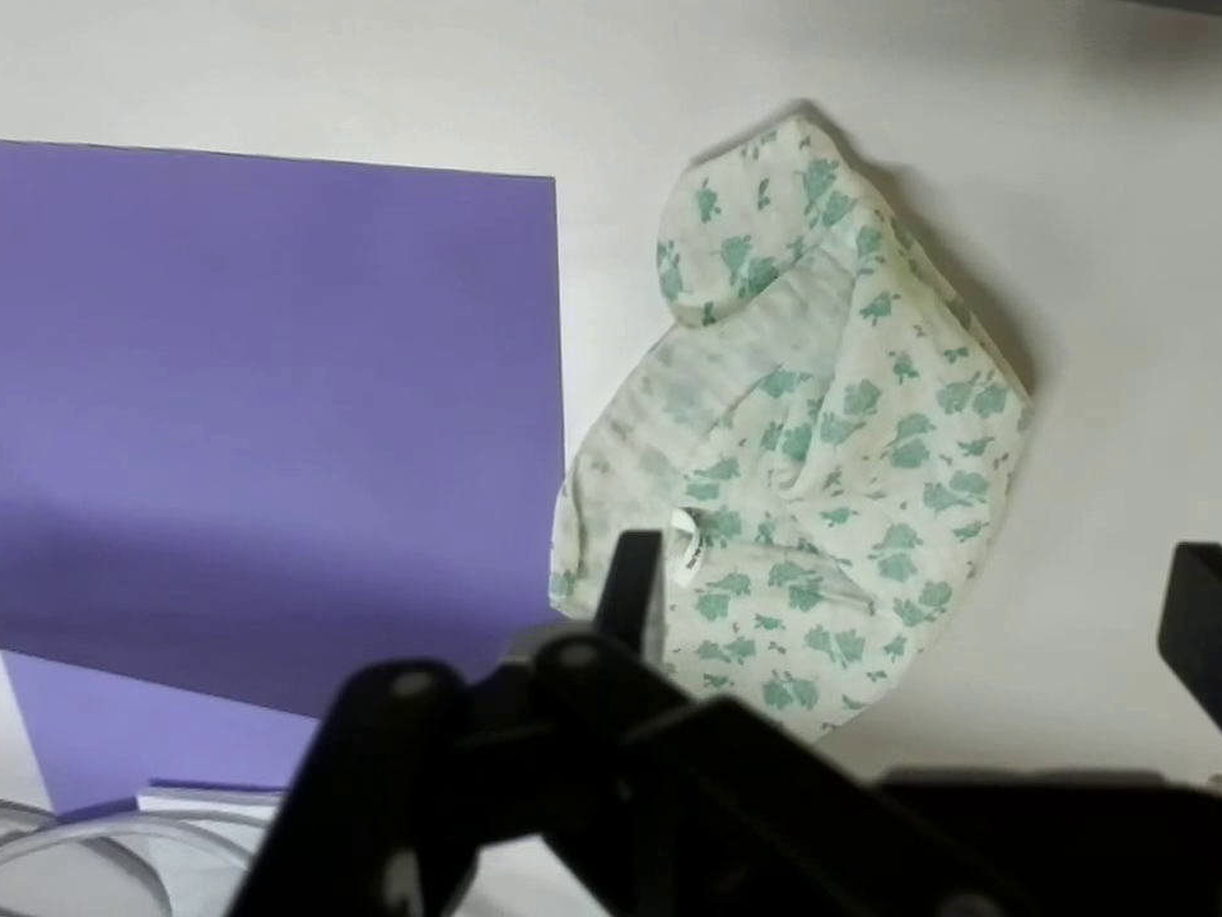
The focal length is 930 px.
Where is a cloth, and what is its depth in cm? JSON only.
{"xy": [810, 431], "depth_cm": 36.0}
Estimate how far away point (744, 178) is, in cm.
33.3
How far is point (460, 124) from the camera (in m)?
0.34
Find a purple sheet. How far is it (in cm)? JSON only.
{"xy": [245, 335], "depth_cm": 36.9}
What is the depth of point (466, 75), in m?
0.33
